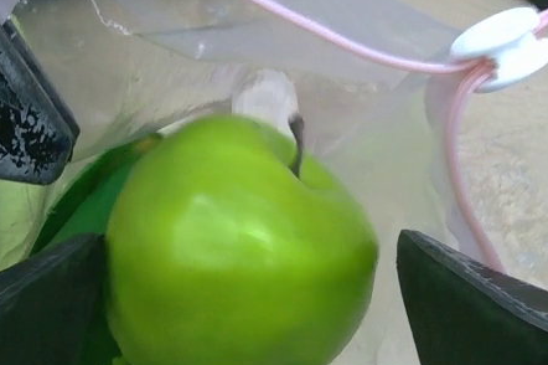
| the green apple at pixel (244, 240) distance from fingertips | 2.6cm. |
